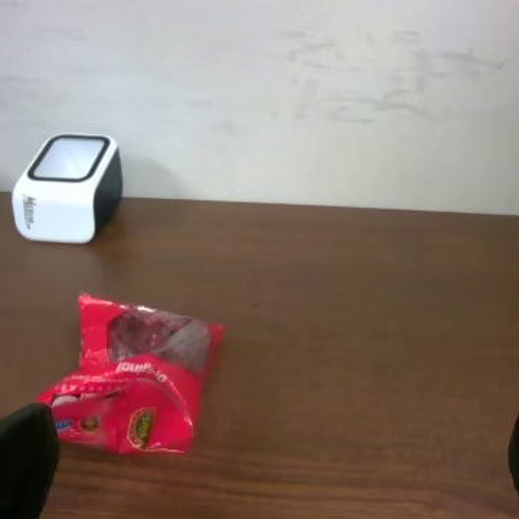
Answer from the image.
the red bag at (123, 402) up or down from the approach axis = down
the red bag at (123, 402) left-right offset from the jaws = left: 9.2 centimetres
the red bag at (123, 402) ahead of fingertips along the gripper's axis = 13.8 centimetres
